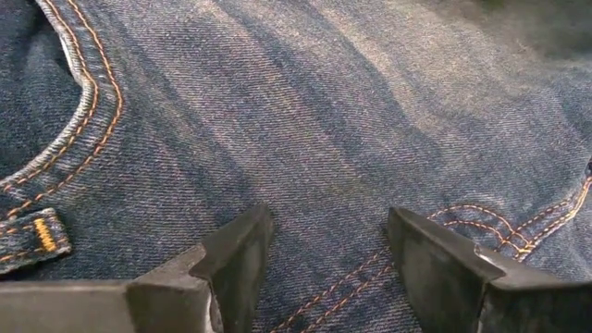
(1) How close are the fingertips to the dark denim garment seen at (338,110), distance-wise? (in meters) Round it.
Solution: ~0.04 m
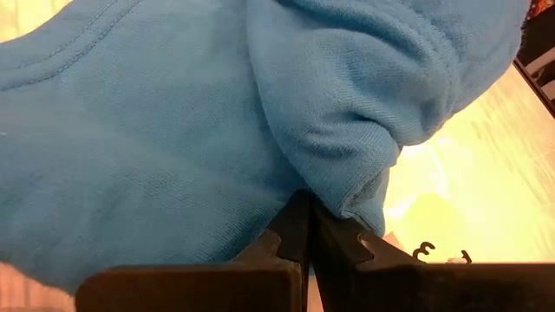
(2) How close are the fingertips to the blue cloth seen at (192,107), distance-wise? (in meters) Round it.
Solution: ~0.06 m
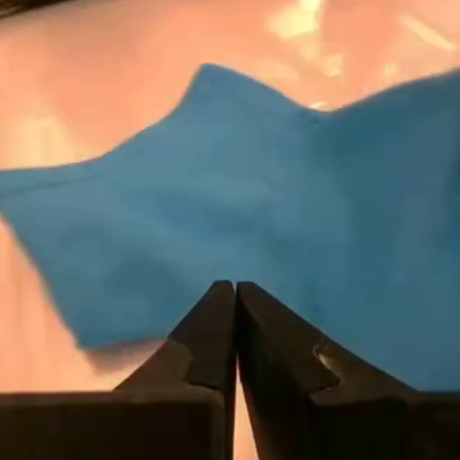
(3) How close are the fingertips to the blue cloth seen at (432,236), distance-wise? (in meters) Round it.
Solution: ~0.14 m
